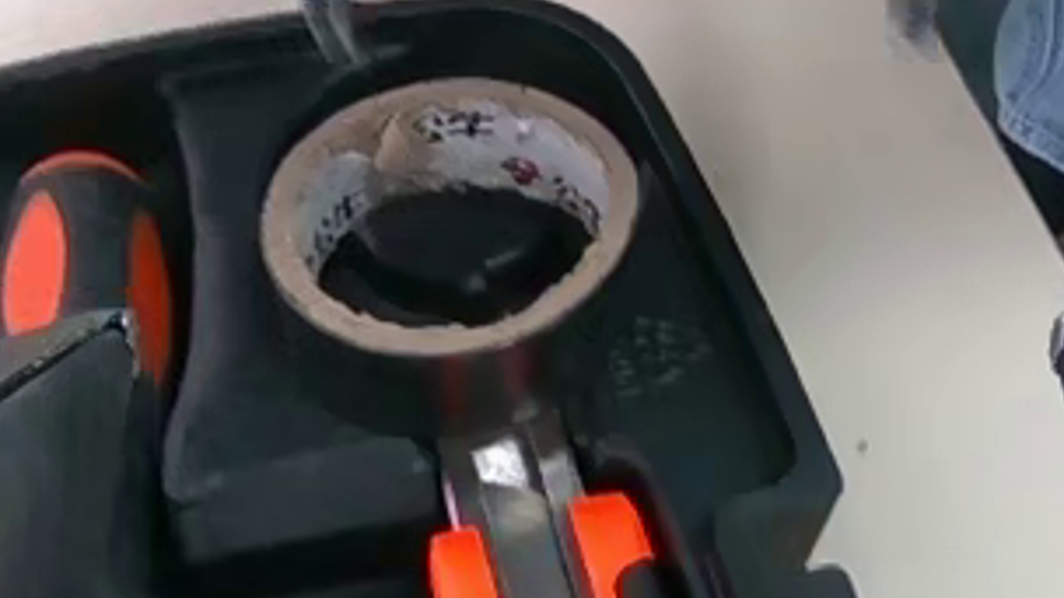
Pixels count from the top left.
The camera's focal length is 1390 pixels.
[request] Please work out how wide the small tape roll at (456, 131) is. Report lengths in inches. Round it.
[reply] 2 inches
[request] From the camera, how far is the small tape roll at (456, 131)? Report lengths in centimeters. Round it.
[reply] 21 centimeters
